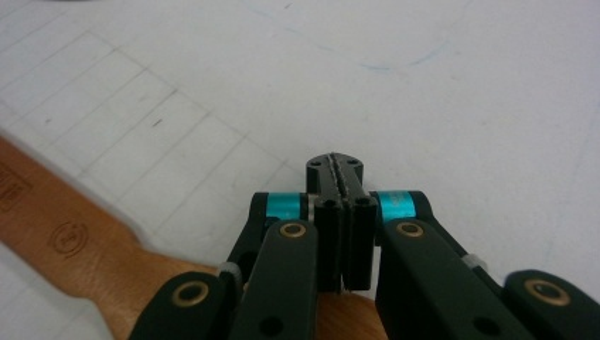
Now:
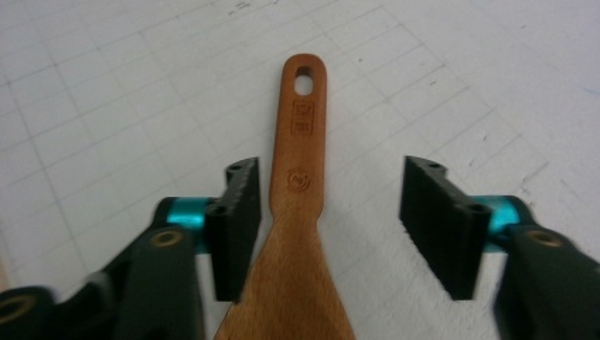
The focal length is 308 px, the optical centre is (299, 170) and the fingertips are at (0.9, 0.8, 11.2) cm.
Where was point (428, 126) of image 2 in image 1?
[145, 195]
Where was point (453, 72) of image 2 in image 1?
[189, 98]
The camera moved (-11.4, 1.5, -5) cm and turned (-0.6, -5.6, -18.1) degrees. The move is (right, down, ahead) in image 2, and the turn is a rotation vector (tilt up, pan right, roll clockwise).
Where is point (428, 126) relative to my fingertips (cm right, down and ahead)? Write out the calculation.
Same point in image 1: (145, 195)
Lens distortion: small
Without the rotation = (145, 195) rotated by (0.6, 5.6, 18.1) degrees = (181, 148)
Parallax in x = 181 - 428 = -247 px
Pixels from centre = 181 - 299 = -118 px
Depth = (focal length * move right - pixels from centre * move ahead) / parallax = (308 * (-11.4) - (-118) * (-5)) / (-247) = (-3511.2 - 590) / (-247) = -4101.2 / (-247) = 16.6 cm
Right of the camera = (x - centre x) * depth / focal length = (428 - 299) * 16.6 / 308 = 7.0 cm
Down from the camera = (y - centre y) * depth / focal length = (126 - 170) * 16.6 / 308 = -2.4 cm
From the fingertips = (right, down, depth) - fingertips = (7.0, -2.4, 16.6) - (0.9, 0.8, 11.2) = (6.1, -3.2, 5.4) cm
Between the fingers? no
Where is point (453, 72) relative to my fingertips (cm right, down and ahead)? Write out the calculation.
Same point in image 1: (189, 98)
Lens distortion: small
Without the rotation = (189, 98) rotated by (0.6, 5.6, 18.1) degrees = (248, 71)
Parallax in x = 248 - 453 = -205 px
Pixels from centre = 248 - 299 = -51 px
Depth = (focal length * move right - pixels from centre * move ahead) / parallax = (308 * (-11.4) - (-51) * (-5)) / (-205) = (-3511.2 - 255) / (-205) = -3766.2 / (-205) = 18.4 cm
Right of the camera = (x - centre x) * depth / focal length = (453 - 299) * 18.4 / 308 = 9.2 cm
Down from the camera = (y - centre y) * depth / focal length = (72 - 170) * 18.4 / 308 = -5.9 cm
From the fingertips = (right, down, depth) - fingertips = (9.2, -5.9, 18.4) - (0.9, 0.8, 11.2) = (8.3, -6.7, 7.2) cm
Between the fingers? no
